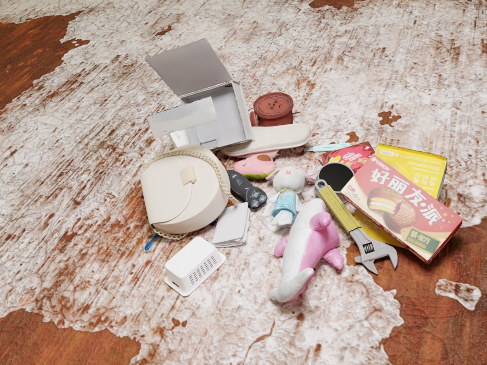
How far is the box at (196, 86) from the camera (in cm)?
122.3
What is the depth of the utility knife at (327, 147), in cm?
130.7
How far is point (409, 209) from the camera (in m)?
0.99
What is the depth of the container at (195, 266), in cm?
105.4
